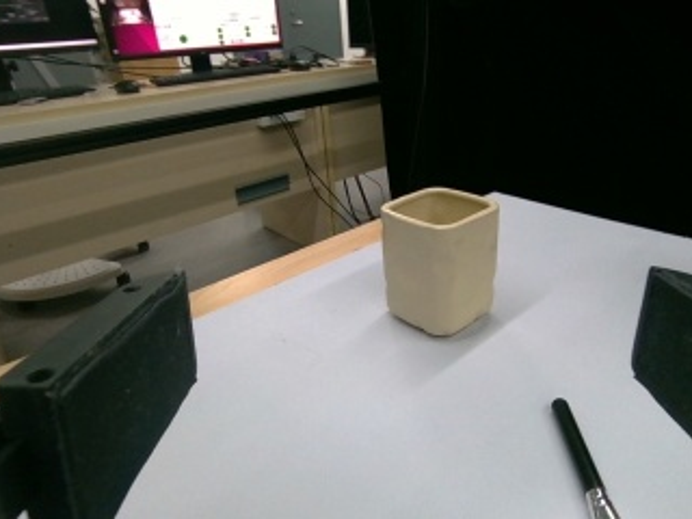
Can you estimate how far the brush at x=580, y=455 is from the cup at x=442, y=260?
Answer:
Approximately 163 millimeters.
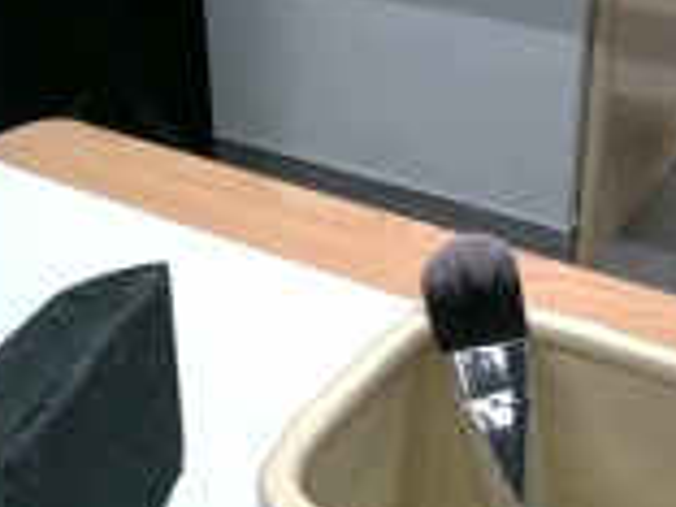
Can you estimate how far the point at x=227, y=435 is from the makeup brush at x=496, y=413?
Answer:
Approximately 162 millimeters.
